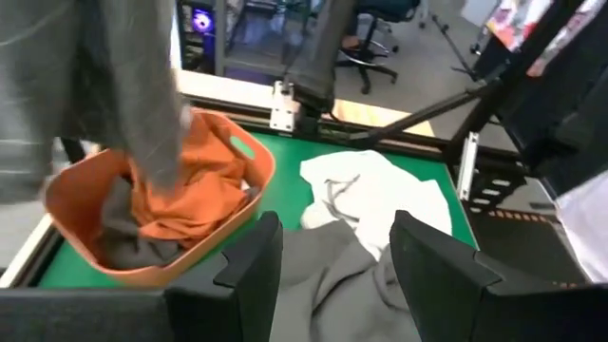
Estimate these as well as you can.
Were the photo reflected across its vertical midline, where would the rust-orange towel near (x=180, y=217) end up, left or right? Right
Want the rust-orange towel near (x=180, y=217) closer to the image centre? Push it from which side, left or right? Left
